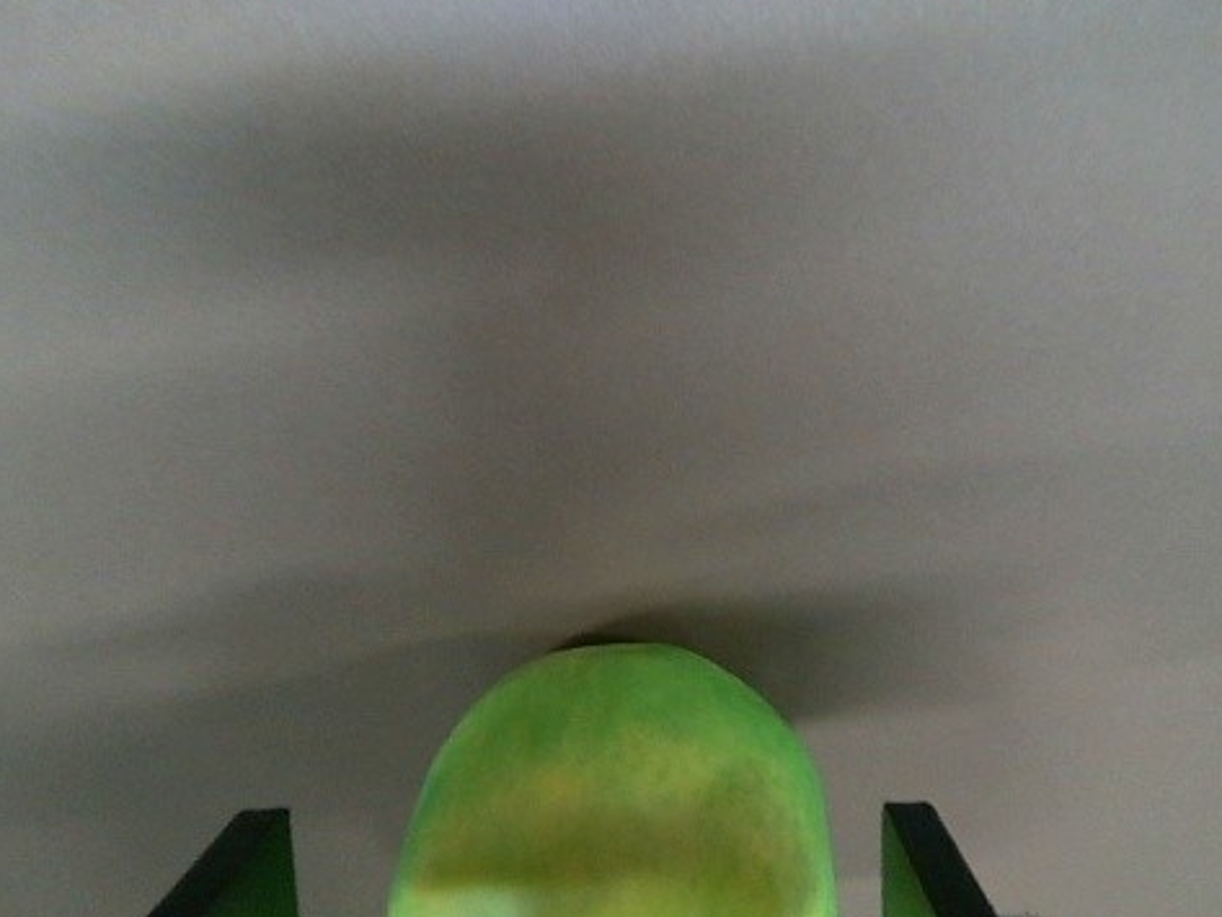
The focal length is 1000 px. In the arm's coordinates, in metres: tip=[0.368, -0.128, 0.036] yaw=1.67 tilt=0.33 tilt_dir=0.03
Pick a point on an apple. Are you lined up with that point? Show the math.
Apple: at (611, 874)
Spot straight below the gripper: (588, 825)
Error right in the picture ≈ 0.004 m
Error up in the picture ≈ 0.004 m
Picture right, in the arm's axes = (cos(yaw), sin(yaw)) = (cos(1.67), sin(1.67)) = (-0.099, 0.995)
Picture up, in the arm's axes = (-sin(yaw), cos(yaw)) = (-0.995, -0.099)
Move = error right × picture right + error up × picture up = 0.004 × (-0.099, 0.995) + 0.004 × (-0.995, -0.099) = (-0.004, 0.004) m
New position = tip + move = (0.368, -0.128) + (-0.004, 0.004) = (0.364, -0.124) m
Distance to move = √((-0.004)² + 0.004²) = 0.006 m
Lined up (within 0.02 m)? 0.006 < 0.02, so yes
